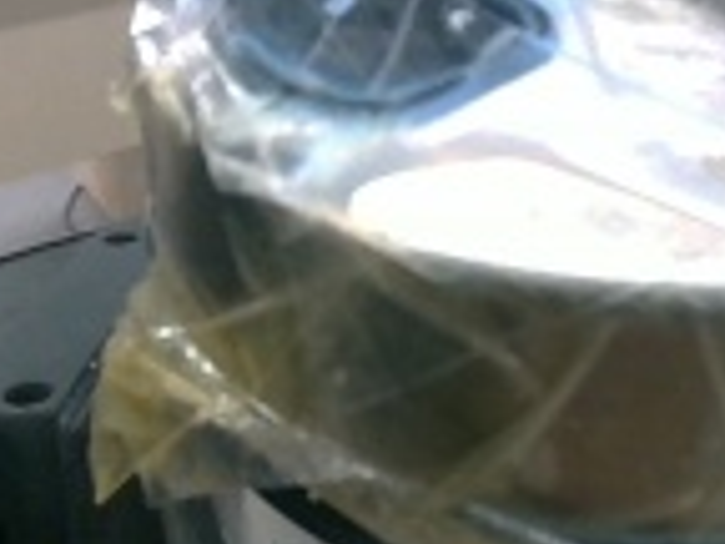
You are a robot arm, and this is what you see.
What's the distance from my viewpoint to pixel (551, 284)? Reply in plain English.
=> Pixel (551, 284) sits about 0.051 m away.
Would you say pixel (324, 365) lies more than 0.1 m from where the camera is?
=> No
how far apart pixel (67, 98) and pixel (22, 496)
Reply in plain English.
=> 1.685 m
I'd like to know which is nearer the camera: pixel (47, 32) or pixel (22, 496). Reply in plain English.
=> Pixel (22, 496) is closer.
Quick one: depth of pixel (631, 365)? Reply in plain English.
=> Roughly 0.052 m from the viewpoint.
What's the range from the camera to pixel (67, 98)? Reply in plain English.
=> The depth is 1.682 m.
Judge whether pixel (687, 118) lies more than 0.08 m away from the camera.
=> No
